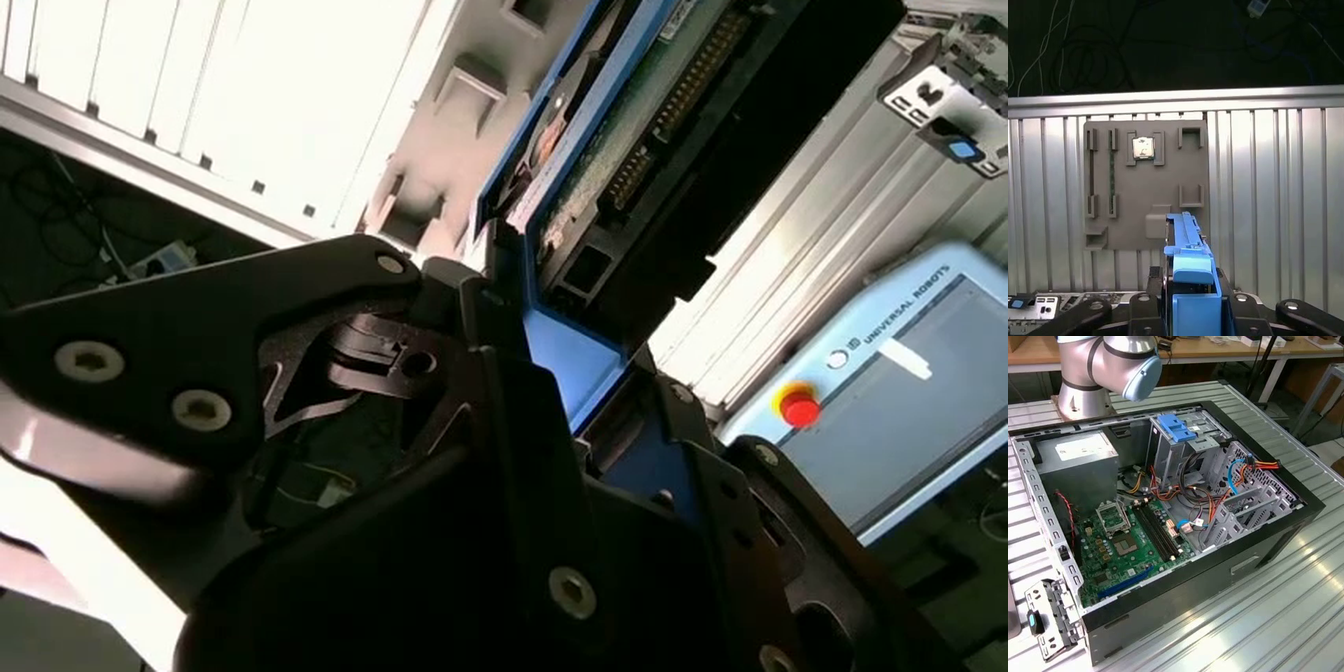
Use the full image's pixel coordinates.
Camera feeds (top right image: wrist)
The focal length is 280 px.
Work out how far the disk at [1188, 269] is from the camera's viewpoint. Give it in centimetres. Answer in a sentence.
In camera coordinates, the disk at [1188, 269] has a depth of 12.0 cm.

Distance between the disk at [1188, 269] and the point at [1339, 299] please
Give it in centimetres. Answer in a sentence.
Going straight from the disk at [1188, 269] to the point at [1339, 299] covers 48.3 cm.

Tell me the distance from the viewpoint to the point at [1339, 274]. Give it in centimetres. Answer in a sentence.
The camera depth at the point at [1339, 274] is 47.2 cm.

